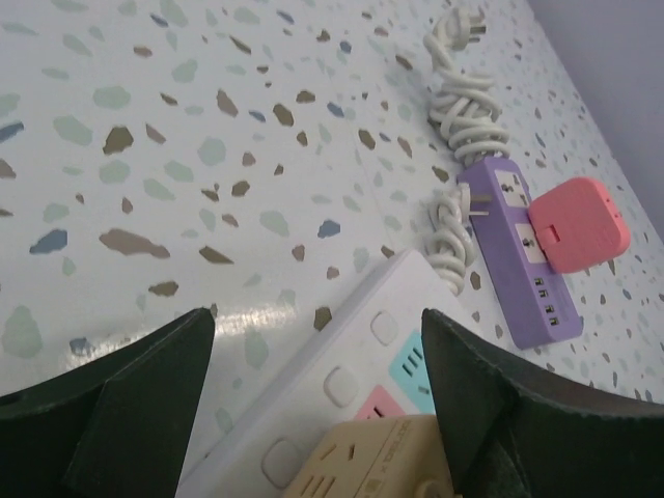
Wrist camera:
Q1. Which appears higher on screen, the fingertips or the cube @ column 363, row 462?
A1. In the picture, the fingertips appear higher than the cube @ column 363, row 462.

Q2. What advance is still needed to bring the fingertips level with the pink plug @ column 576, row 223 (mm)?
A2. About 132 mm, forward only.

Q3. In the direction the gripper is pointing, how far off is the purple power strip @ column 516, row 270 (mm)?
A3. Still 113 mm.

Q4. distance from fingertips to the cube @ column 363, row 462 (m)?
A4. Something like 0.050 m.

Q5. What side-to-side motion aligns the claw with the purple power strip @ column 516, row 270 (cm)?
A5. It comes to 14.4 cm to the right.

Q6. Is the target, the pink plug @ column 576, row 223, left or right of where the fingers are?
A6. Right for the pink plug @ column 576, row 223.

